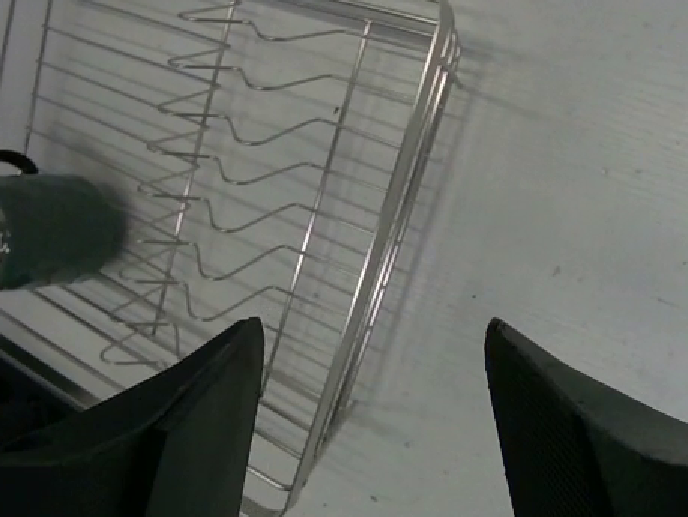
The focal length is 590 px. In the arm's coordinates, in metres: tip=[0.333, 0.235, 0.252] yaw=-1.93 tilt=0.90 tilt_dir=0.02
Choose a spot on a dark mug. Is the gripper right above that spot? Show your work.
Dark mug: at (27, 229)
Going straight down, the gripper lands at: (536, 241)
Offset right in the picture ≈ -0.333 m
Offset up in the picture ≈ 0.006 m
Picture right, in the arm's axes = (cos(yaw), sin(yaw)) = (cos(-1.93), sin(-1.93)) = (-0.352, -0.936)
Picture up, in the arm's axes = (-sin(yaw), cos(yaw)) = (0.936, -0.352)
Move = offset right × picture right + offset up × picture up = -0.333 × (-0.352, -0.936) + 0.006 × (0.936, -0.352) = (0.123, 0.310) m
New position = tip + move = (0.333, 0.235) + (0.123, 0.310) = (0.456, 0.545) m
Distance to move = √(0.123² + 0.310²) = 0.334 m
Lined up (within 0.02 m)? 0.334 ≥ 0.02, so no
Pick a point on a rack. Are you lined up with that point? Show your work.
Rack: at (245, 81)
Going straight down, the gripper lands at: (536, 241)
Offset right in the picture ≈ -0.215 m
Offset up in the picture ≈ 0.115 m
Picture right, in the arm's axes = (cos(yaw), sin(yaw)) = (cos(-1.93), sin(-1.93)) = (-0.352, -0.936)
Picture up, in the arm's axes = (-sin(yaw), cos(yaw)) = (0.936, -0.352)
Move = offset right × picture right + offset up × picture up = -0.215 × (-0.352, -0.936) + 0.115 × (0.936, -0.352) = (0.183, 0.161) m
New position = tip + move = (0.333, 0.235) + (0.183, 0.161) = (0.516, 0.396) m
Distance to move = √(0.183² + 0.161²) = 0.244 m
Lined up (within 0.02 m)? 0.244 ≥ 0.02, so no
